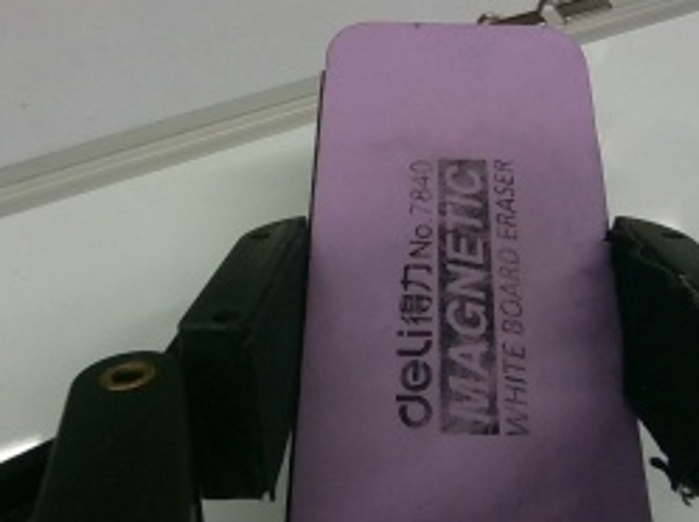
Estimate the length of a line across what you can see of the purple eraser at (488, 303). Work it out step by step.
Real size ≈ 4.4 cm
Opposite edges: (310, 303), (616, 303)
Size in pixels = 616 - 310 = 306 px
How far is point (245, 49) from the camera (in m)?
0.217
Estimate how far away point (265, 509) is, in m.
0.134
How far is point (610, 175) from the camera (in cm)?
17.9
